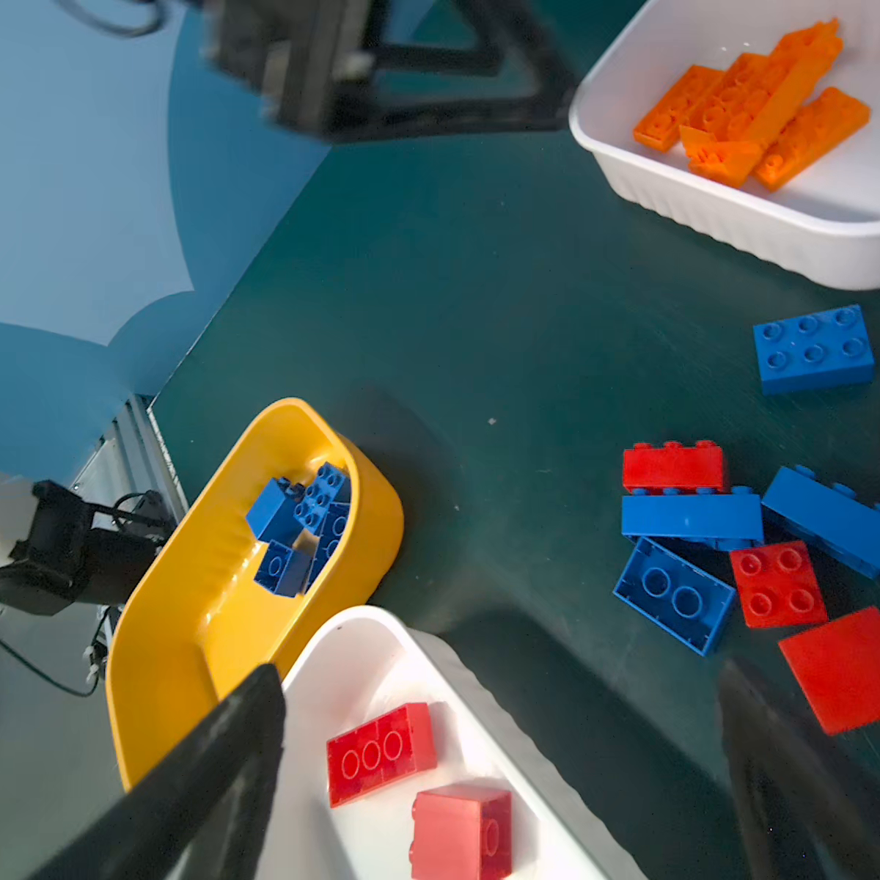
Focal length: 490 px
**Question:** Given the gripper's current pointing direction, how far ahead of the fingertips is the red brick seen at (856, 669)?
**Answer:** 6.1cm

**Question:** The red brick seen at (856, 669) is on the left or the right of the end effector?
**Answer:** right

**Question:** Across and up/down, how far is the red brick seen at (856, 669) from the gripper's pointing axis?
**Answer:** right by 14.2cm, then down by 8.2cm

